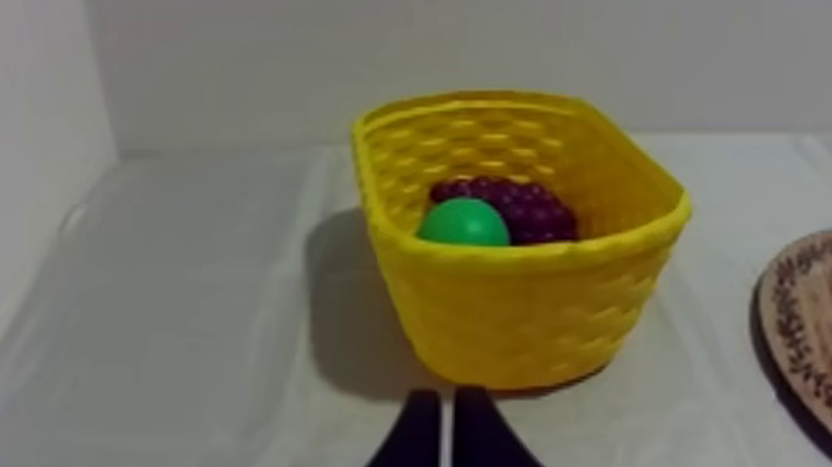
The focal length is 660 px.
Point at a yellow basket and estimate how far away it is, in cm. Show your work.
Location: (515, 315)
Opposite edges: (375, 253), (687, 219)
Apparent span = sqrt((687 - 375)^2 + (253 - 219)^2) = 314 px
Physical span ≈ 17.7 cm
Distance from the camera = focal length * physical span / apparent span = 660 * 17.7 / 314 = 37.2 cm
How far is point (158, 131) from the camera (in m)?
0.727
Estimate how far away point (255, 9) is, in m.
0.657
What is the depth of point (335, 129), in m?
0.728
